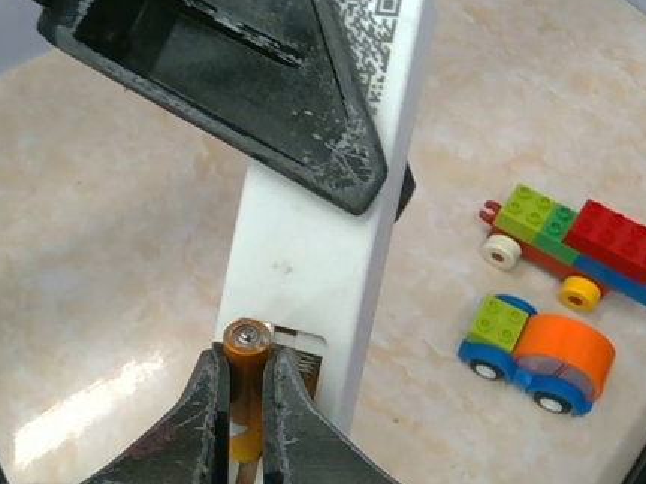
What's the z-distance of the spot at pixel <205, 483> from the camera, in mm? Approximately 77 mm
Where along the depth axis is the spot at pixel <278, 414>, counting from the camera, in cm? Approximately 10.2 cm
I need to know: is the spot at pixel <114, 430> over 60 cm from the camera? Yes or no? No
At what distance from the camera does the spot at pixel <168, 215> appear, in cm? Approximately 53.7 cm
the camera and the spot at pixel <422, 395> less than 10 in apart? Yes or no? No
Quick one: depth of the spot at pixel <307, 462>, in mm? Approximately 84 mm
